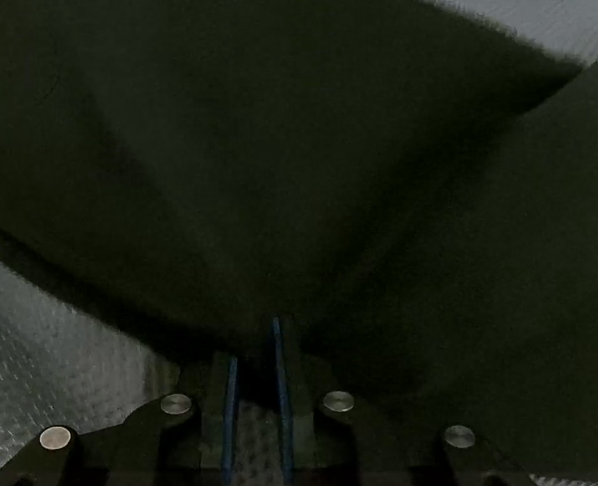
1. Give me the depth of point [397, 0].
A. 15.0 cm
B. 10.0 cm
A
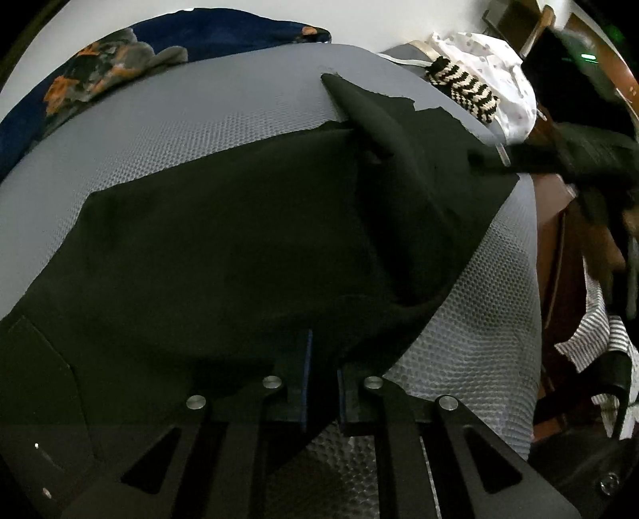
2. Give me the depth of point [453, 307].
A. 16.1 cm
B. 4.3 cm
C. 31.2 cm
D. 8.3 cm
A
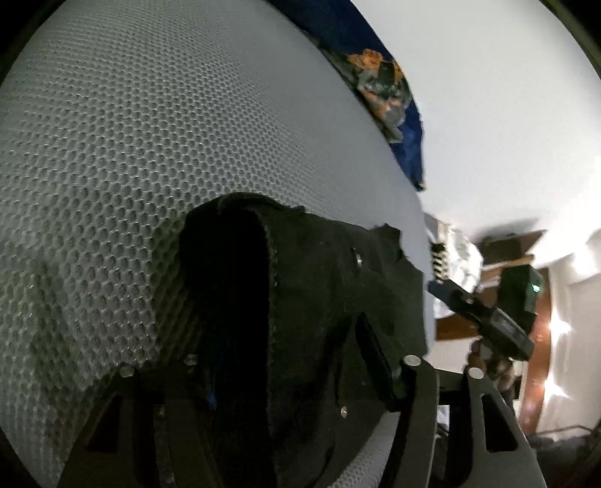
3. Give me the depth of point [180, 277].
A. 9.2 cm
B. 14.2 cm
A
